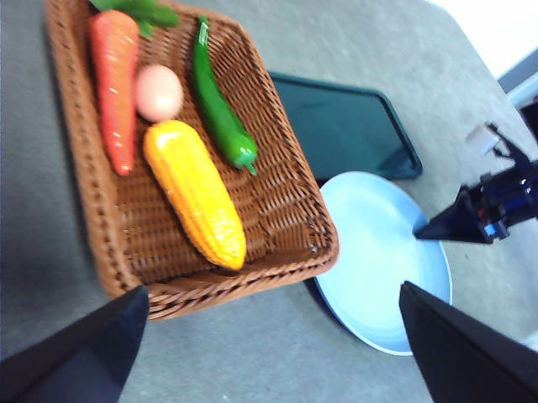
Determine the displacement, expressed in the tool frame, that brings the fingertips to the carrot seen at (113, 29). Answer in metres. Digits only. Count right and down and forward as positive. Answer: (-0.136, -0.094, 0.244)
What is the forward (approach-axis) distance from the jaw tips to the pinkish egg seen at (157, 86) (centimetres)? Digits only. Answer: 24.8
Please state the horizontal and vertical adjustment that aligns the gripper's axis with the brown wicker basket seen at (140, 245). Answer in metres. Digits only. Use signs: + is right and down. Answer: (-0.107, 0.067)
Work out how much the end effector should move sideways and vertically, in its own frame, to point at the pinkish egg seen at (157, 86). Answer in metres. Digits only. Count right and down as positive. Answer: (-0.105, -0.049)
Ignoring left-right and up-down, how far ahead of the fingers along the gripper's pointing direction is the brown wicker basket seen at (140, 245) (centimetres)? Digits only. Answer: 16.5
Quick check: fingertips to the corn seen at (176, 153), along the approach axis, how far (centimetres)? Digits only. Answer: 19.6
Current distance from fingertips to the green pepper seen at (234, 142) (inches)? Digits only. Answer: 10.1
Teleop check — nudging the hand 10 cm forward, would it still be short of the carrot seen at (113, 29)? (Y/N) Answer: Y
